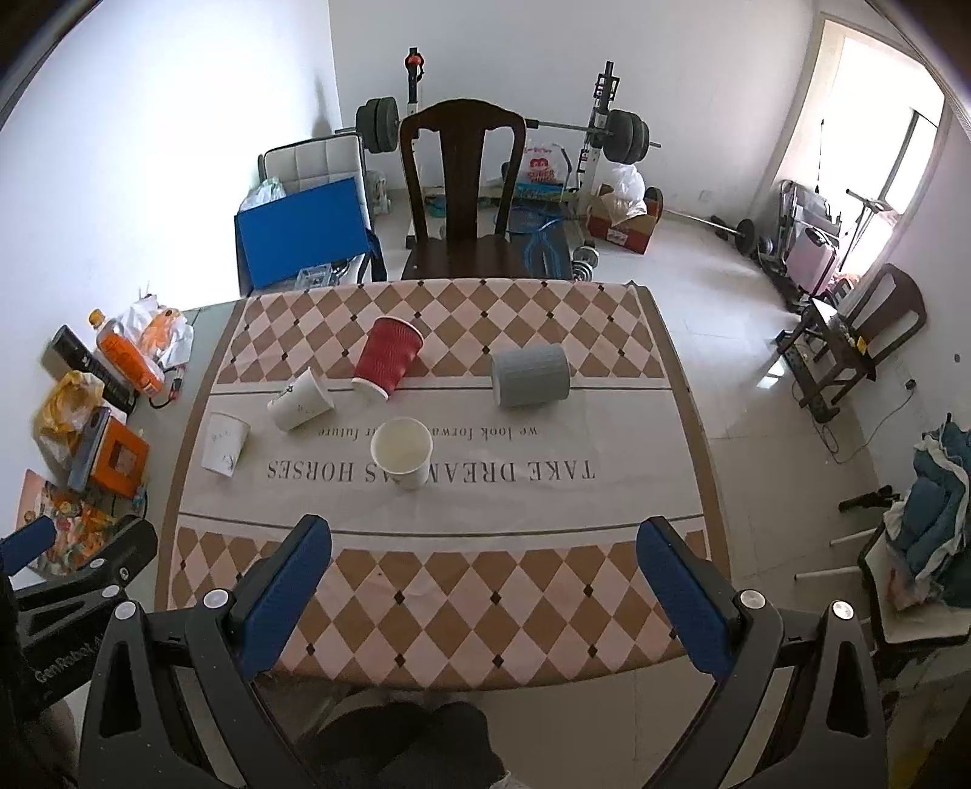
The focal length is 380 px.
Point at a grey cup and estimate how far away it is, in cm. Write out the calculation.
Pixel: (530, 375)
Edges: (492, 380), (569, 372)
Size in the image = √((569 - 492)² + (380 - 372)²) = 77 px
Real size ≈ 11.0 cm
Depth = focal length · real size / size in the image = 380 · 11.0 / 77 = 54.3 cm
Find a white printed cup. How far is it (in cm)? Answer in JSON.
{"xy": [301, 401], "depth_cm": 50.1}
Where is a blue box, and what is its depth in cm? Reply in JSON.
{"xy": [304, 234], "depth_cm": 106.8}
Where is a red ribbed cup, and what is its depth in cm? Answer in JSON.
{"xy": [387, 357], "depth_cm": 53.3}
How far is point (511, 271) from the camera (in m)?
1.24
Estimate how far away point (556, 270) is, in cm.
166.3
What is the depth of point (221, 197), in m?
0.84
